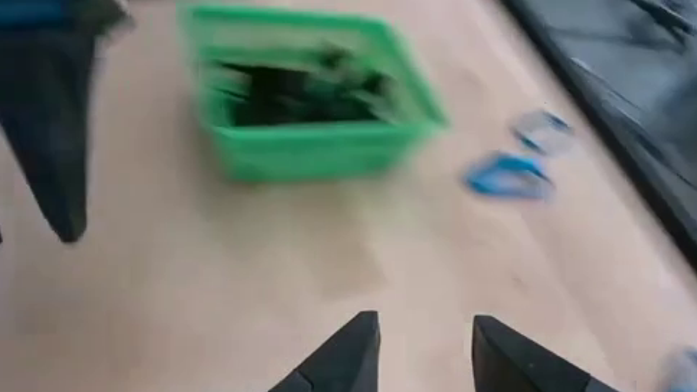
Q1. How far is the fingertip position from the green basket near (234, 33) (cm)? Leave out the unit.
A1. 28.1

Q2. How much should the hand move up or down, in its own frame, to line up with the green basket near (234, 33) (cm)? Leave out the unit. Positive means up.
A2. 8.2

